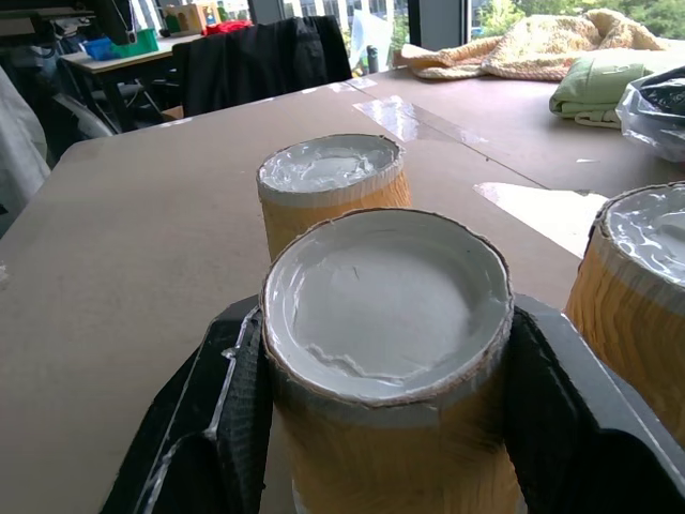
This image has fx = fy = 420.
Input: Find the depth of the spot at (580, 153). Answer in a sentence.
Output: The spot at (580, 153) has a depth from the camera of 0.315 m.
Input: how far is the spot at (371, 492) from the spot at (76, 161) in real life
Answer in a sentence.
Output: The 3D distance between the spot at (76, 161) and the spot at (371, 492) comes to 0.573 m.
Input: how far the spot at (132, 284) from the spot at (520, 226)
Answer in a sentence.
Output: The distance from the spot at (132, 284) to the spot at (520, 226) is 0.241 m.
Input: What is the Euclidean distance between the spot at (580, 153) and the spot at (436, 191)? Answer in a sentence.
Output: The segment joining the spot at (580, 153) and the spot at (436, 191) has a length of 0.119 m.
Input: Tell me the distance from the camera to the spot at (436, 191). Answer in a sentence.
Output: The distance between the lens and the spot at (436, 191) is 0.302 m.
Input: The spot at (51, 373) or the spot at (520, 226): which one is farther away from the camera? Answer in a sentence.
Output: Between the spot at (51, 373) and the spot at (520, 226), the object deeper in the scene is the spot at (520, 226).
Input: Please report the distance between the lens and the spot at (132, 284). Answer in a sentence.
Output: The range from the camera to the spot at (132, 284) is 0.265 m.
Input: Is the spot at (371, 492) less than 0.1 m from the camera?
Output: yep
